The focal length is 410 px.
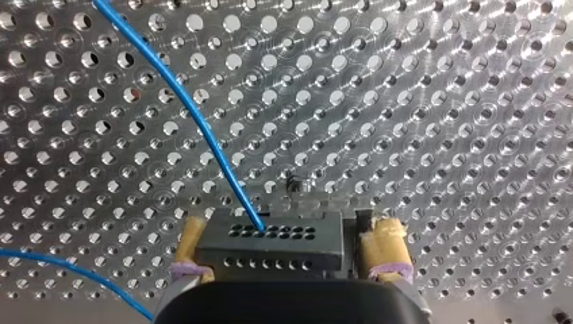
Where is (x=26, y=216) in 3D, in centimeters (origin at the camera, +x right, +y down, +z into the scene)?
(-17.4, 2.9, 27.1)

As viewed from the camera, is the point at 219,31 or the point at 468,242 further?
the point at 468,242

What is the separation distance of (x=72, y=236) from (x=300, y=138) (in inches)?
6.71

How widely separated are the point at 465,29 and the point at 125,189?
0.745 ft

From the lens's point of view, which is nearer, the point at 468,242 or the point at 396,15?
the point at 396,15

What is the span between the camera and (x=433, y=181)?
27.0cm

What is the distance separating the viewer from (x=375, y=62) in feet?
0.768

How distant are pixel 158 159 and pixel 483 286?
10.02 inches

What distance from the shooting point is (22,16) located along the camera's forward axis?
0.713ft

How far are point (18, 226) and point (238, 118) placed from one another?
0.168 metres

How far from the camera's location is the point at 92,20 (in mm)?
220

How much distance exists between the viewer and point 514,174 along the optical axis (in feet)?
0.885

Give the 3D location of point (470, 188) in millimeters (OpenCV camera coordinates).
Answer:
(122, 10, 273)

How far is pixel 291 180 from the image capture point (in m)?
0.265

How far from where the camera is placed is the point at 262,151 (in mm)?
257

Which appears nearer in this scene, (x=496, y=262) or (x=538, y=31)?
(x=538, y=31)

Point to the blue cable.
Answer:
[207,134]

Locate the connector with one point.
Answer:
(270, 246)

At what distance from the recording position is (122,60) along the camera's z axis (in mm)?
229
